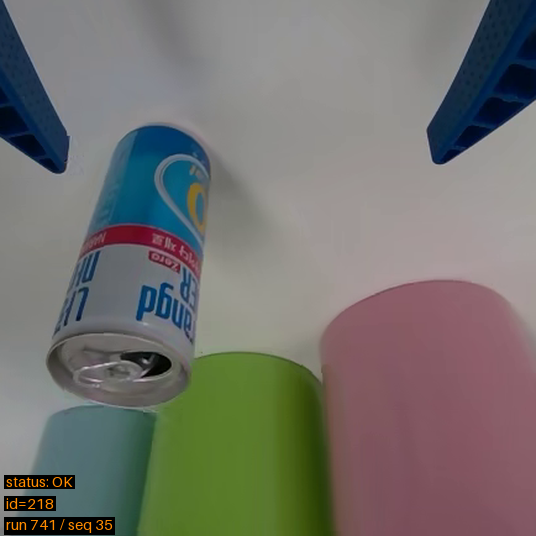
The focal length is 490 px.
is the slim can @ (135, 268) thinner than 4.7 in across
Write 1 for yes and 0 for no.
1
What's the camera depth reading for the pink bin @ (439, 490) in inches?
9.7
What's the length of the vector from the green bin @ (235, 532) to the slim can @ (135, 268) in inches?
8.3
